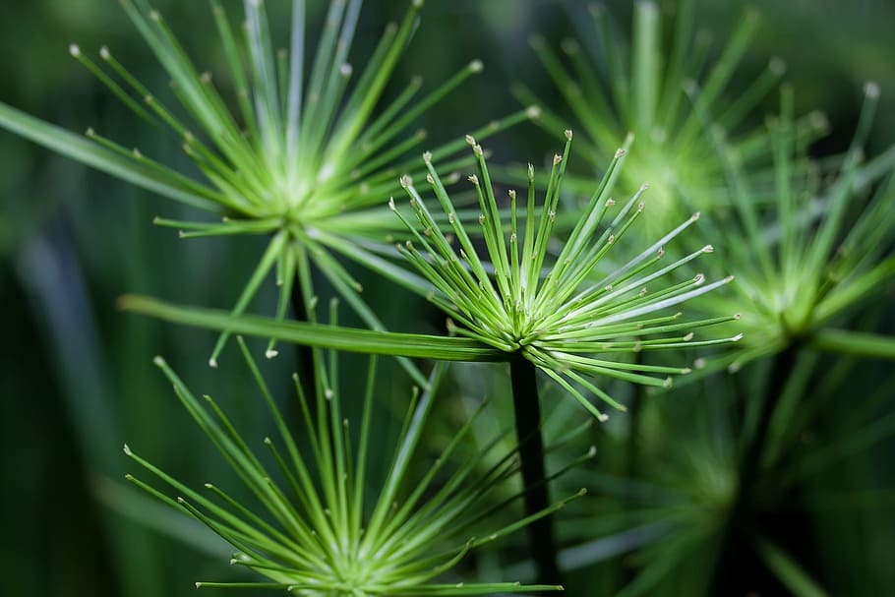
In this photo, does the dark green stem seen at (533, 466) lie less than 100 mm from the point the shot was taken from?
No

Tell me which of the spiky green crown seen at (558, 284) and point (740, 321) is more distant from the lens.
Looks like point (740, 321).

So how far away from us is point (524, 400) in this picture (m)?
It's roughly 0.273 m from the lens.

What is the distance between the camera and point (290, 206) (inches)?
That's 12.9 in.

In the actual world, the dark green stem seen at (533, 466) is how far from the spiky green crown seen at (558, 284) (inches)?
roughly 1.7 in

